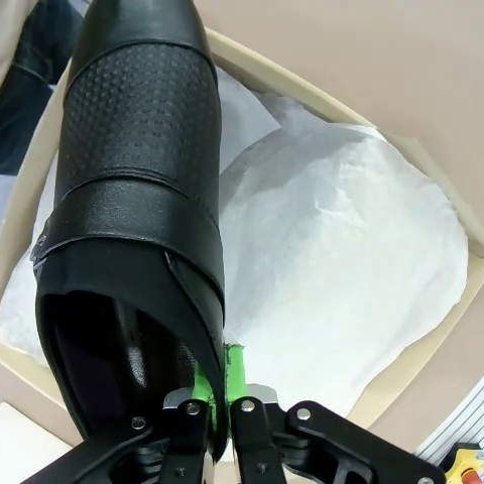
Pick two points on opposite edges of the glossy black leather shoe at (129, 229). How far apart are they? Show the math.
Real size ≈ 6.1 cm
Edge pixels: (44, 231), (217, 227)
Size in the image = √((217 - 44)² + (231 - 227)²) = 173 px
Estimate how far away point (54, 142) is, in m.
0.260
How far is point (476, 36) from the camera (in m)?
0.284
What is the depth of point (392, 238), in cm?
26.2
